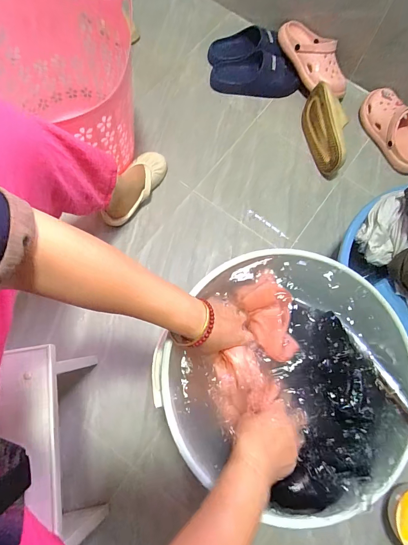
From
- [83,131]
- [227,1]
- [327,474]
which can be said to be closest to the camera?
[327,474]

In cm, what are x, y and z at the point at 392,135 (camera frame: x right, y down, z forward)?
(55.7, -40.2, 93.0)

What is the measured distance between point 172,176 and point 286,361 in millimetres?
660

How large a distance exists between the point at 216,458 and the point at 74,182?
0.473m

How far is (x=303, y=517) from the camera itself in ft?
1.194

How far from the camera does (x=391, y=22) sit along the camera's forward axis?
892 mm

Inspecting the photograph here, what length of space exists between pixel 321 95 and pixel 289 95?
0.143 metres

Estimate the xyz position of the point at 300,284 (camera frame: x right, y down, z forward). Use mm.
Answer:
(140, 18, 452)

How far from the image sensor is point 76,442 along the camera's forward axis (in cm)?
70.1

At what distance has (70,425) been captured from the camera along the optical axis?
2.338ft

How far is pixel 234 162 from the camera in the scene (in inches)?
36.95

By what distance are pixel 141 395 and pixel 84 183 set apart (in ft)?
1.545

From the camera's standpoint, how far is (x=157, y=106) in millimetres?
1009

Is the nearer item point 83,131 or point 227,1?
point 83,131

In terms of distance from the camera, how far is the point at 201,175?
91.3 centimetres

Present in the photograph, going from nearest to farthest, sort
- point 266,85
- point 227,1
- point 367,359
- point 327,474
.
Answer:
point 327,474 < point 367,359 < point 266,85 < point 227,1

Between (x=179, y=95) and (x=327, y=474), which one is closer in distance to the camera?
(x=327, y=474)

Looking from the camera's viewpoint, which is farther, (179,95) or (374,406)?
(179,95)

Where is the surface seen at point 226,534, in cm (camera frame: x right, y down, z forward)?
(2.0, 23.1, 27.2)

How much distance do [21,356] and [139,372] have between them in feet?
0.979

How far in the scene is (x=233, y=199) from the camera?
0.891m

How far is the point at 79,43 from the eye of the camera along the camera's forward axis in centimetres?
80.0

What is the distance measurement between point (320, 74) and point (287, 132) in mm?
192
